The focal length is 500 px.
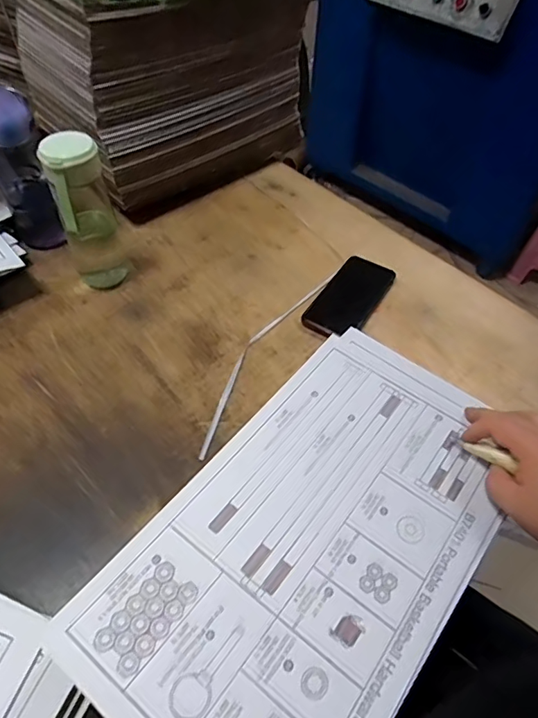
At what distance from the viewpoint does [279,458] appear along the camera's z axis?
18.02 inches

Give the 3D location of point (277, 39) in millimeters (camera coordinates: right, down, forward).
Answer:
(14, -515, 822)

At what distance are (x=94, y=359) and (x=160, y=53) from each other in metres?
0.448

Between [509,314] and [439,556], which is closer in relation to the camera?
[439,556]

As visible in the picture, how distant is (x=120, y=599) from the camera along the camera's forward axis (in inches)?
14.79

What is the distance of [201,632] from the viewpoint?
0.365 metres

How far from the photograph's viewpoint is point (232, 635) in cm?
36.5

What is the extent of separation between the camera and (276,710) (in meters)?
0.336

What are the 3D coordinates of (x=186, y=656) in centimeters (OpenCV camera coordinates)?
(-5.8, 21.1, 35.4)

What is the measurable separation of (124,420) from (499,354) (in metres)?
0.495

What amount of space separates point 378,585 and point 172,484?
24.9 centimetres

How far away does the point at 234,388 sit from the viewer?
0.628 m

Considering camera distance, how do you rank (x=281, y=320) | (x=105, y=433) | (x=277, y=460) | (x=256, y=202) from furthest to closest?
(x=256, y=202) → (x=281, y=320) → (x=105, y=433) → (x=277, y=460)

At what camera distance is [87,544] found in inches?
19.72

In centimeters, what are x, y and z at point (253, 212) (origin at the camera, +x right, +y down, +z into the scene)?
(-2.7, -25.2, 87.3)

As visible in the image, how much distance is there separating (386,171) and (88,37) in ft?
5.105

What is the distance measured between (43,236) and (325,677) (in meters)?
0.715

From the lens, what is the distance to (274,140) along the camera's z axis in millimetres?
931

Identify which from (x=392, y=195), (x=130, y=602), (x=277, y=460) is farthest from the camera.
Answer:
(x=392, y=195)

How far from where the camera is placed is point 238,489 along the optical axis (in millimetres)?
438

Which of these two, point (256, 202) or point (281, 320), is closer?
point (281, 320)

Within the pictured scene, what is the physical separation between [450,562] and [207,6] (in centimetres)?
78.0

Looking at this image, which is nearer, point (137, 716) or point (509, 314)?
point (137, 716)
